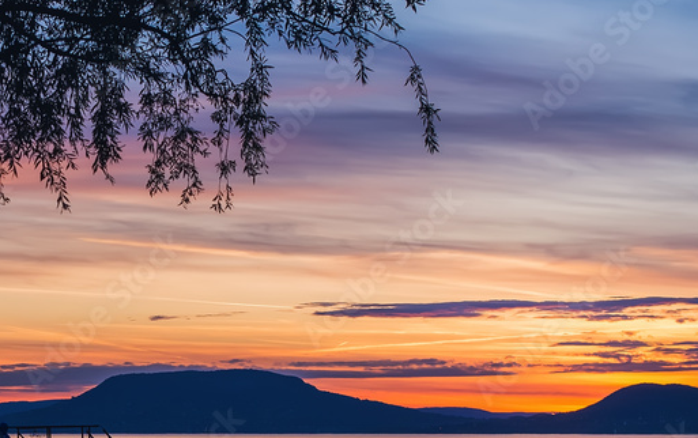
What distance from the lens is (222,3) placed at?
1238cm

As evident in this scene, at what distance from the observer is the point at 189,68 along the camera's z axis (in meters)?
12.7

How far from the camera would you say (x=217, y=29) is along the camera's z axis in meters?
12.4

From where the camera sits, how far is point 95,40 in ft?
40.9

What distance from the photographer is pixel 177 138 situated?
13.0m

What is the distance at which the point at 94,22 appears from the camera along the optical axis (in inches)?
483

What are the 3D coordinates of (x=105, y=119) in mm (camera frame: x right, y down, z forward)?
(-2381, -981, 12546)

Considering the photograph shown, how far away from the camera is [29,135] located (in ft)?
41.9

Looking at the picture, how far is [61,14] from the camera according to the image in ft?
40.2

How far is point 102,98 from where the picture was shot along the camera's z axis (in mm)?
12568
